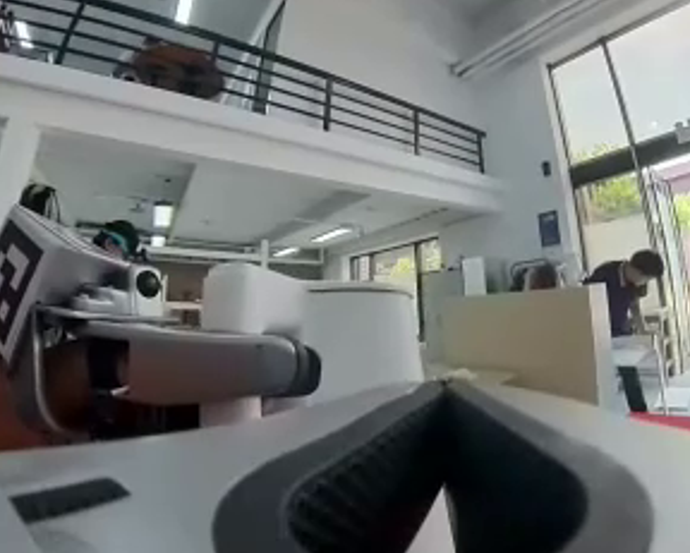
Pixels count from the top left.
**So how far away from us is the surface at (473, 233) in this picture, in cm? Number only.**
457.8

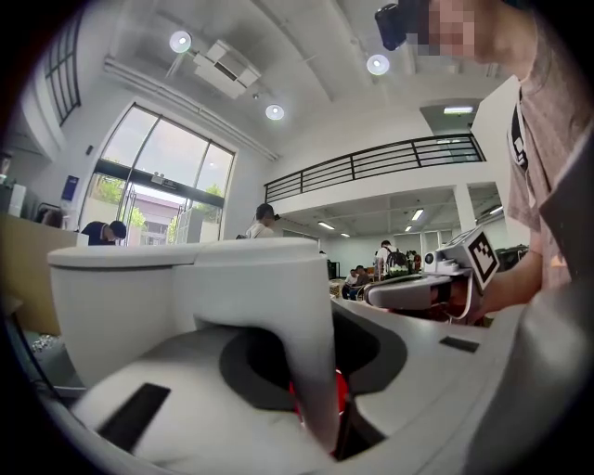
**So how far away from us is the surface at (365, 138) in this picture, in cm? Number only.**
288.4

